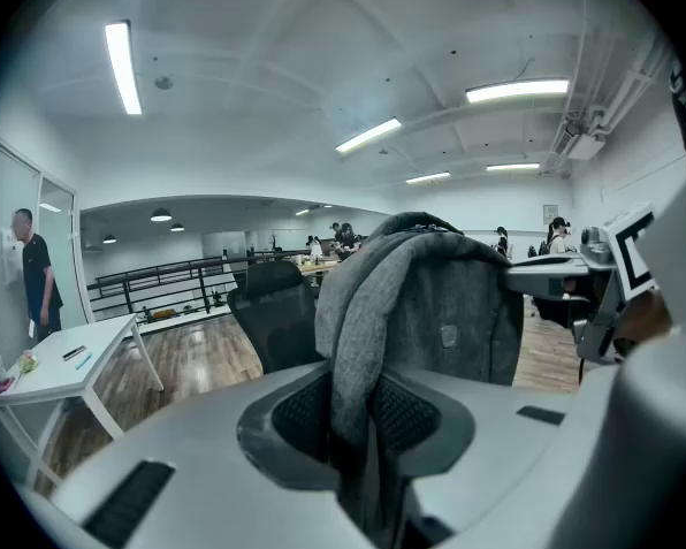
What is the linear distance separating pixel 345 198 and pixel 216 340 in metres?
4.40

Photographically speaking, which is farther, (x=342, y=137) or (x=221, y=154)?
(x=342, y=137)

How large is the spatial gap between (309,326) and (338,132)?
3.93 metres

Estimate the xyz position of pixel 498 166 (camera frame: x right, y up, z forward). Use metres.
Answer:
(3.445, 2.417, 2.645)

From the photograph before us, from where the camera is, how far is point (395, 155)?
393.0cm

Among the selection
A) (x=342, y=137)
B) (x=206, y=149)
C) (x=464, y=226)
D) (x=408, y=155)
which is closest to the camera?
(x=206, y=149)

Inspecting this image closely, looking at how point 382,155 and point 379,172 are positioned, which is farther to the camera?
point 379,172

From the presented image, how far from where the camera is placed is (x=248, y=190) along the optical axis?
294.2cm

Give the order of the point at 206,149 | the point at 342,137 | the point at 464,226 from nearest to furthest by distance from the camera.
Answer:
the point at 206,149 < the point at 342,137 < the point at 464,226

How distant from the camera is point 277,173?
10.703ft

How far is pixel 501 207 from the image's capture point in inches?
145.24

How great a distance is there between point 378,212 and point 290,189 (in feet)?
10.31

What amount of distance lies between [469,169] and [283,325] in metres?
5.84

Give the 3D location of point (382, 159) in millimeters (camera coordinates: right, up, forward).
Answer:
(1070, 3171, 4171)

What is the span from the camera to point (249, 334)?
32.63 inches

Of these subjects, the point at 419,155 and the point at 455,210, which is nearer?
the point at 419,155

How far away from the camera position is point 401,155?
369.1cm

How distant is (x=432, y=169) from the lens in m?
4.16

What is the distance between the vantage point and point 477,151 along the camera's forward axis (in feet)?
10.03

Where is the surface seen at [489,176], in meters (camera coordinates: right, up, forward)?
(4.217, 2.840, 3.664)

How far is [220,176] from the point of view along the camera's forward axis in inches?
99.88

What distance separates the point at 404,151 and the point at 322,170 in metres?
2.15

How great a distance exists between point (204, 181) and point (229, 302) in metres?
2.99
